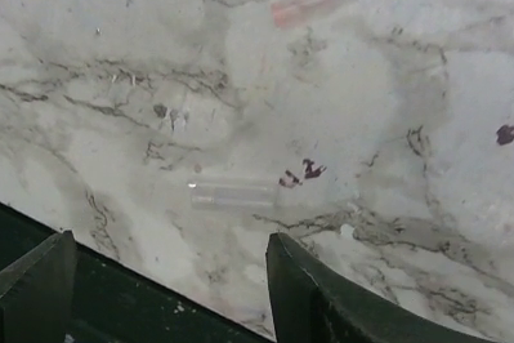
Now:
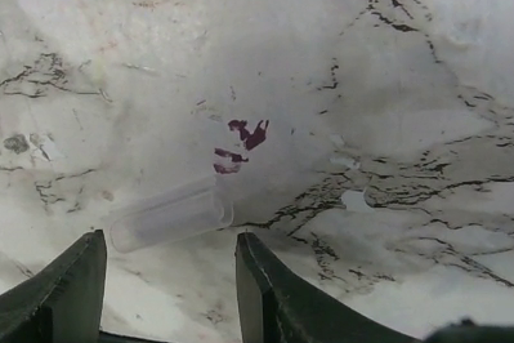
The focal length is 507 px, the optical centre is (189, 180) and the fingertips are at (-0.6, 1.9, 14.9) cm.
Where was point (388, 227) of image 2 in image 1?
[356, 253]
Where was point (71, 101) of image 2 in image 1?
[216, 104]
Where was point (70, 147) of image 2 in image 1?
[193, 129]
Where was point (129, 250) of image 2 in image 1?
[185, 210]
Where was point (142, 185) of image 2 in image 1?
[227, 173]
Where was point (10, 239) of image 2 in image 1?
[97, 168]
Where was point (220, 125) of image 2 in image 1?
[298, 158]
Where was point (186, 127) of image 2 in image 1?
[277, 150]
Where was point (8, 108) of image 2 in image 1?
[169, 88]
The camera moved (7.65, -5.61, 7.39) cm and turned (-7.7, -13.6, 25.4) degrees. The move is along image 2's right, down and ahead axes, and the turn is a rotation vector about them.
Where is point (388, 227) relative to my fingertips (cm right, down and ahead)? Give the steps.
Same point in image 1: (356, 253)
Lens distortion: small
Corrected for the turn = (356, 253) rotated by (7.7, 13.6, -25.4) degrees = (502, 74)
Parallax in y = 74 - 227 = -153 px
Pixels from centre = 74 - 180 = -106 px
Depth = (focal length * move down - pixels from centre * move ahead) / parallax = (507 * (-5.61) - (-106) * 7.39) / (-153) = (-2844.27 - (-783.34)) / (-153) = -2060.93 / (-153) = 13.5 cm
Right of the camera = (x - centre x) * depth / focal length = (388 - 189) * 13.5 / 507 = 5.3 cm
Down from the camera = (y - centre y) * depth / focal length = (227 - 180) * 13.5 / 507 = 1.3 cm
From the fingertips = (right, down, depth) - fingertips = (5.3, 1.3, 13.5) - (-0.6, 1.9, 14.9) = (5.9, -0.6, -1.4) cm
Is that point where the fingertips would close? no
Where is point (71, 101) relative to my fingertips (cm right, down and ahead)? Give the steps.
Same point in image 1: (216, 104)
Lens distortion: small
Corrected for the turn = (216, 104) rotated by (7.7, 13.6, -25.4) degrees = (285, -1)
Parallax in x = 285 - 71 = 214 px
Pixels from centre = 285 - 189 = 96 px
Depth = (focal length * move right - pixels from centre * move ahead) / parallax = (507 * 7.65 - 96 * 7.39) / 214 = (3878.55 - 709.44) / 214 = 3169.11 / 214 = 14.8 cm
Right of the camera = (x - centre x) * depth / focal length = (71 - 189) * 14.8 / 507 = -3.4 cm
Down from the camera = (y - centre y) * depth / focal length = (101 - 180) * 14.8 / 507 = -2.3 cm
From the fingertips = (right, down, depth) - fingertips = (-3.4, -2.3, 14.8) - (-0.6, 1.9, 14.9) = (-2.8, -4.2, -0.1) cm
Is that point where the fingertips would close? no
